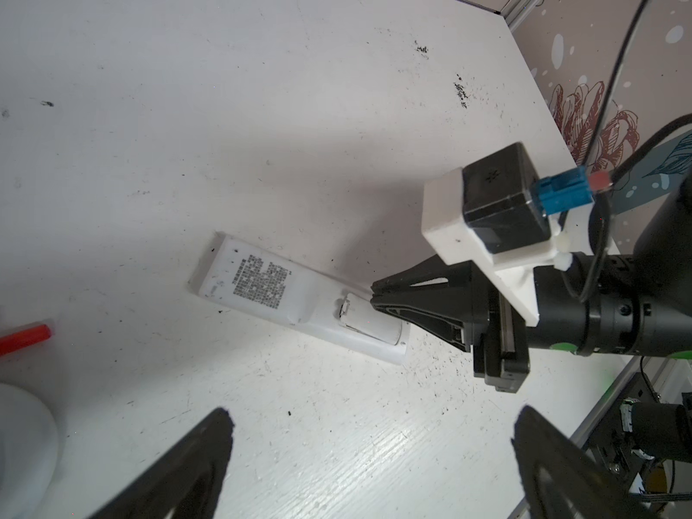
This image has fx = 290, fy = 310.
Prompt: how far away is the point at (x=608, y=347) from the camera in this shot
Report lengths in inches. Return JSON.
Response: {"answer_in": 6.1}

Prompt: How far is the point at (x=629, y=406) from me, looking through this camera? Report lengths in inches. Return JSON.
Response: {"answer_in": 14.8}

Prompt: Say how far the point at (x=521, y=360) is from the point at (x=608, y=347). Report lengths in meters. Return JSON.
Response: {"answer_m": 0.058}

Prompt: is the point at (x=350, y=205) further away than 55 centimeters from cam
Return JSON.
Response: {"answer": false}

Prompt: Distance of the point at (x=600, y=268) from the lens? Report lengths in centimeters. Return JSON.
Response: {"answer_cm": 13.9}

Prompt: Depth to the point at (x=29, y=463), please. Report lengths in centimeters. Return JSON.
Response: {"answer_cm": 16.3}

